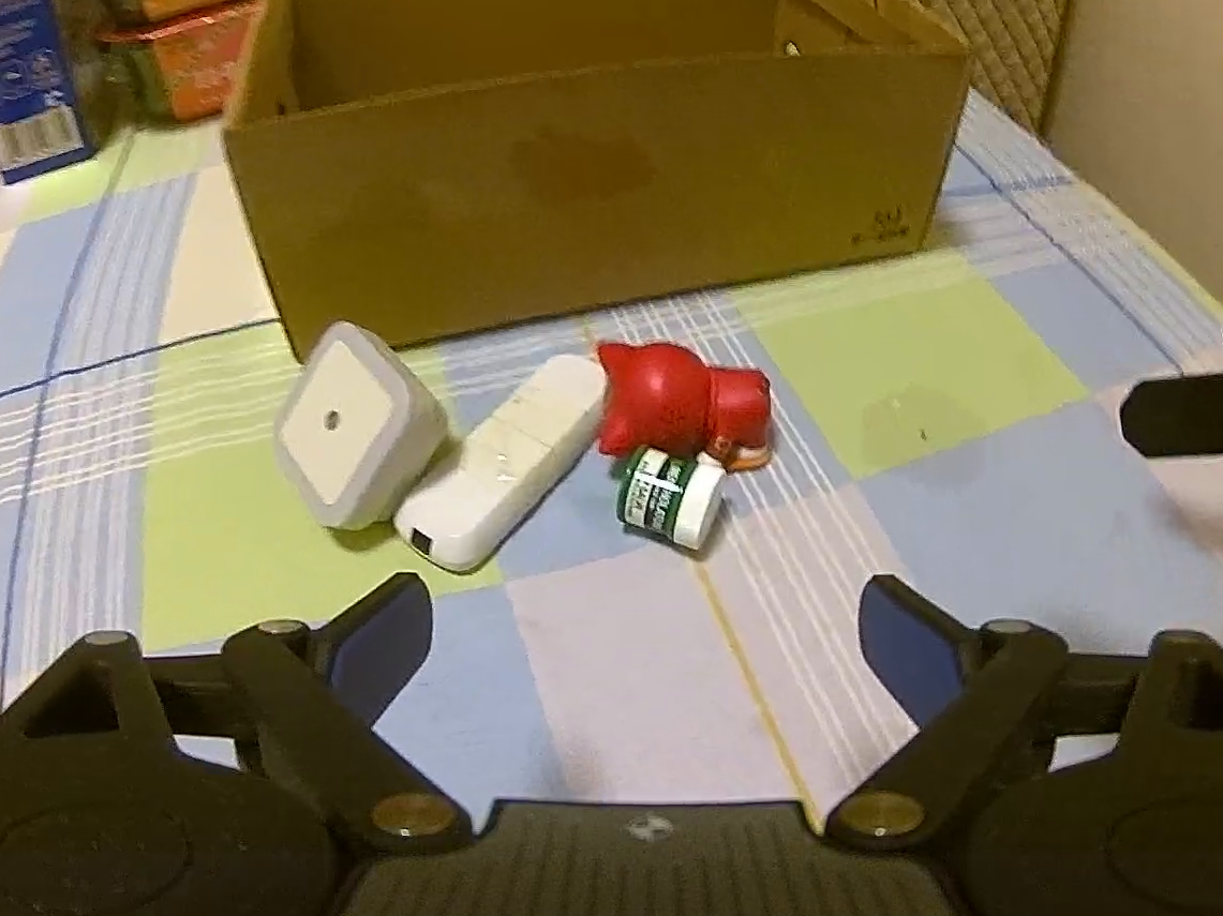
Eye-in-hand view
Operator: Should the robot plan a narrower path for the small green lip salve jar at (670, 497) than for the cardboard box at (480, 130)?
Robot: yes
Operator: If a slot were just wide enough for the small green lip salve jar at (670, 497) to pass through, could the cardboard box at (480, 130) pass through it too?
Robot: no
